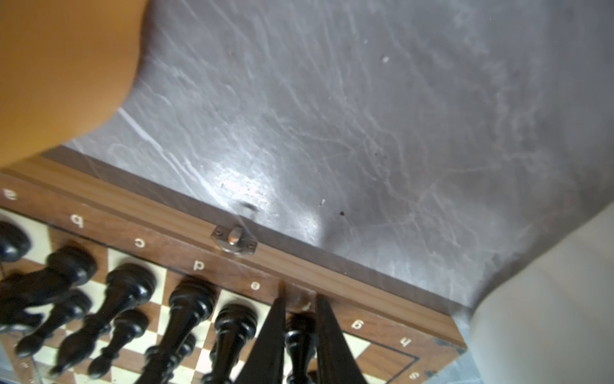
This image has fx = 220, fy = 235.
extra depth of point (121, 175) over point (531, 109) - 0.9 inches
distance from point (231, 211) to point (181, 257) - 1.1 inches
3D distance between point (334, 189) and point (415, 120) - 1.5 inches
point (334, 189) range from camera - 3.5 inches
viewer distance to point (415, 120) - 2.9 inches
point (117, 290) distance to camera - 3.5 inches
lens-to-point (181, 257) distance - 3.6 inches
